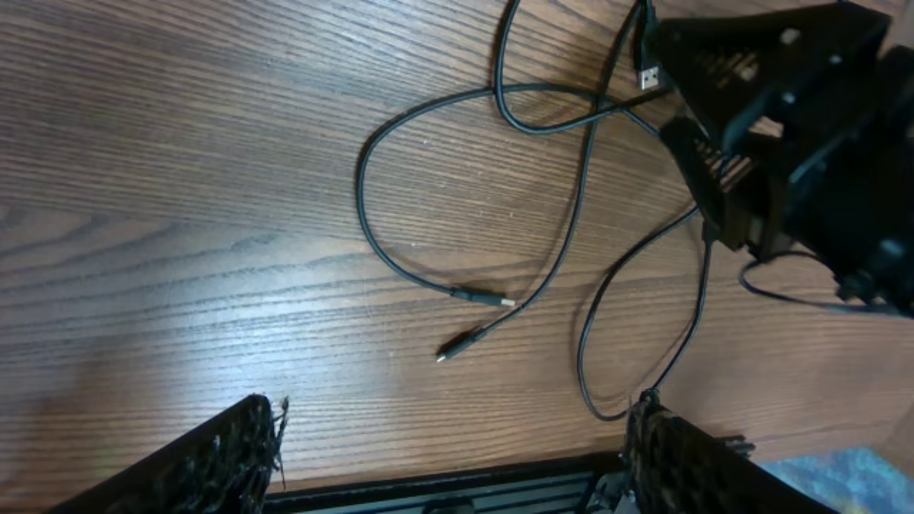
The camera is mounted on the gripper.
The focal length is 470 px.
the connector near 477,297 left or right of hand ... right
forward reach from the jaw tips to the connector near 477,297 ... 21.1 centimeters
